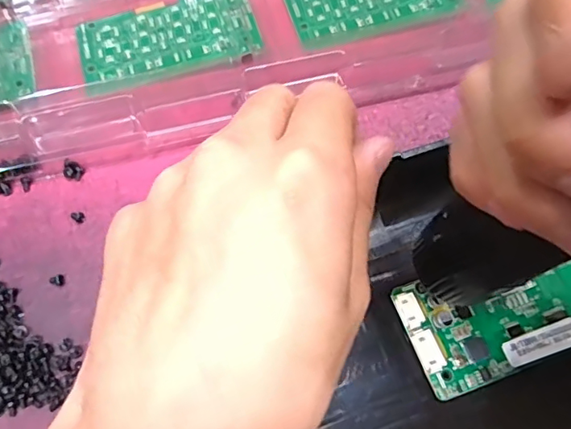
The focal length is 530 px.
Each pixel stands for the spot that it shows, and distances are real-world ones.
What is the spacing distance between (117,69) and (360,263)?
180 mm

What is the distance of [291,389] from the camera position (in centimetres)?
12.9

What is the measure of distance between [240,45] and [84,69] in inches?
3.23

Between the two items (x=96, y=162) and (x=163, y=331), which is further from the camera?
(x=96, y=162)

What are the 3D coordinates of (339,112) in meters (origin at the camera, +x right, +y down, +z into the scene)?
(0.015, -0.030, 0.155)

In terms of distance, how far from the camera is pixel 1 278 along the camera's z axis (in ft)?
0.761

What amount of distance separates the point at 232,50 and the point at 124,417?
200 millimetres

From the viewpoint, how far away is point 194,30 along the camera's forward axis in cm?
27.7

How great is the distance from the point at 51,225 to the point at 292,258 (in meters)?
0.161

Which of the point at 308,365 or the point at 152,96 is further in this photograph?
the point at 152,96

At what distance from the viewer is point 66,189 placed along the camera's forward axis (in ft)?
0.817

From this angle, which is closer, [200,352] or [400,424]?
[200,352]

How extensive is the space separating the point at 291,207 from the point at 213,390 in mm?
46

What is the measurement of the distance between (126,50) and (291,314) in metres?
0.203

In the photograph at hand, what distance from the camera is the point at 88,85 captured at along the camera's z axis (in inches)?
10.35

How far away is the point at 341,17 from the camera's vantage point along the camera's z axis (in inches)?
11.51

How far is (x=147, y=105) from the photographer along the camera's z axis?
26.4cm

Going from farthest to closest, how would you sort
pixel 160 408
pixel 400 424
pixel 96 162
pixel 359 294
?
pixel 96 162, pixel 400 424, pixel 359 294, pixel 160 408

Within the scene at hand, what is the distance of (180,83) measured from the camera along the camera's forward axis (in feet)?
0.879

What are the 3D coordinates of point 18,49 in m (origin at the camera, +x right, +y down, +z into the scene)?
(-0.136, -0.084, 0.260)

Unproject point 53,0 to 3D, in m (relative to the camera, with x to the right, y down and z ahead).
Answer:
(-0.128, -0.118, 0.280)

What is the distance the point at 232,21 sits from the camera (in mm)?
279

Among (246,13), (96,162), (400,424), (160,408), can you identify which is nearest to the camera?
(160,408)
